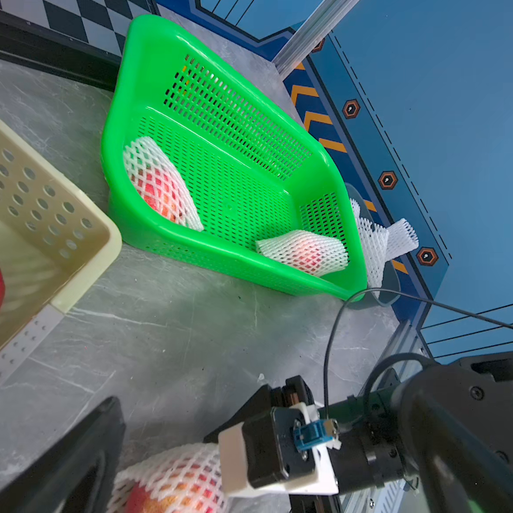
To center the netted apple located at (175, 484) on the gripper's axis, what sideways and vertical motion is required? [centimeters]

Move the gripper 6.0 centimeters left and 12.8 centimeters down.

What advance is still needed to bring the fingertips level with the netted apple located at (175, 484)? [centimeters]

4.3 centimeters.

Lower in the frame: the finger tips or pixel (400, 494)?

In the frame, pixel (400, 494) appears lower than the finger tips.

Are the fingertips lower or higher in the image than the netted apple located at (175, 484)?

The fingertips are higher in the image.

